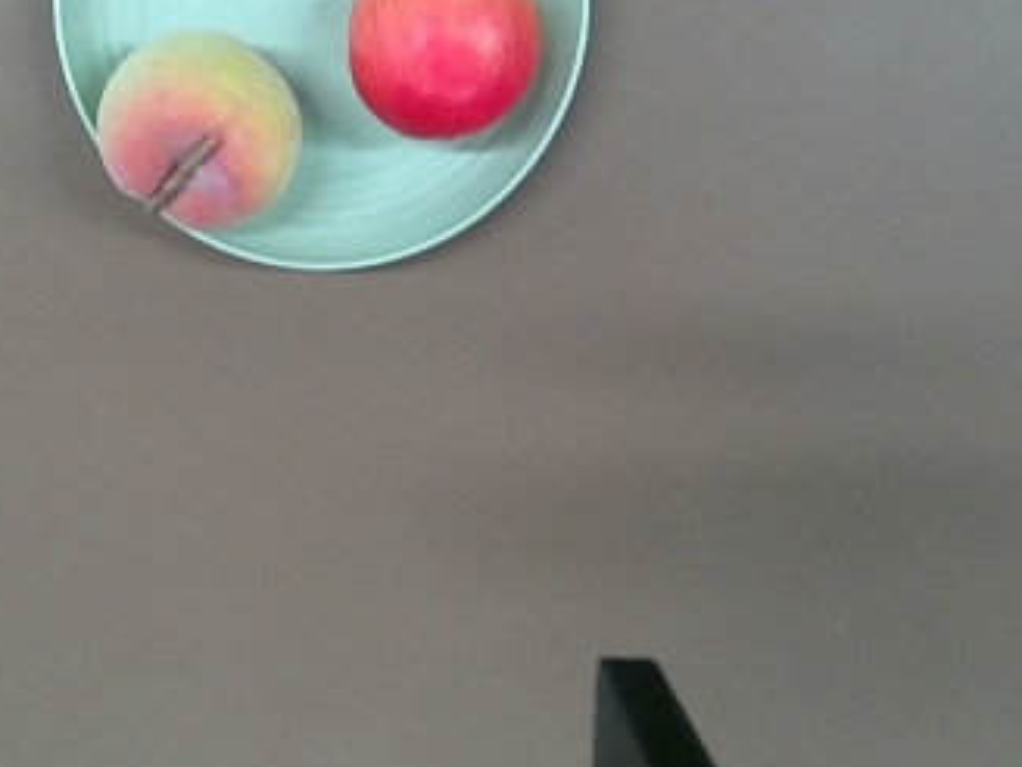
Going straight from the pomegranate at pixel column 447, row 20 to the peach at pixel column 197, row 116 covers 4.0 inches.
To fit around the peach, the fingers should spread 3.2 inches.
